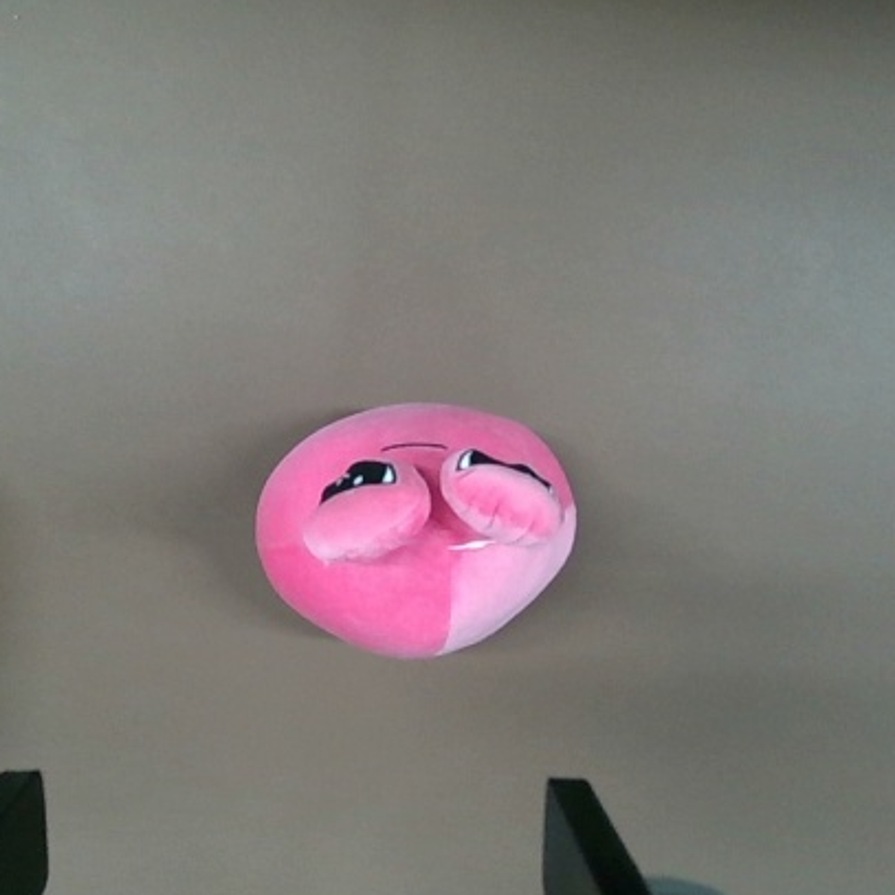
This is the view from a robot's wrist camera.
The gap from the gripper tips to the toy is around 0.262 m.
